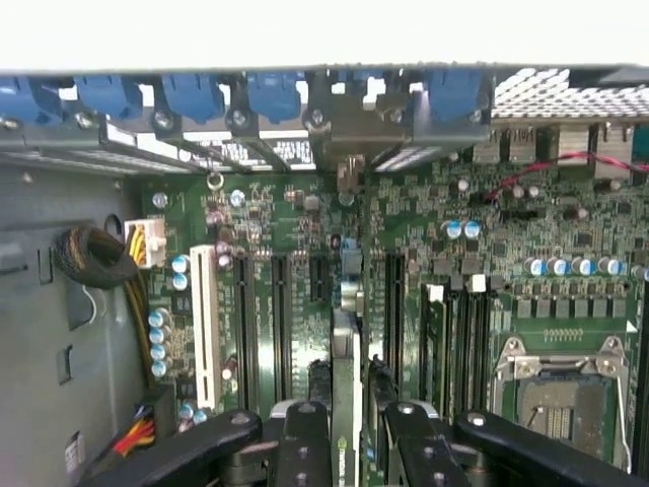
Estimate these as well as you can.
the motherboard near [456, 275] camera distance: 0.20 metres
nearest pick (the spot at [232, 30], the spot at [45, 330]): the spot at [232, 30]
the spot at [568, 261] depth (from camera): 0.21 metres
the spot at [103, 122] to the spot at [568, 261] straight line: 0.22 metres
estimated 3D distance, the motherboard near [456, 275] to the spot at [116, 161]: 0.16 metres
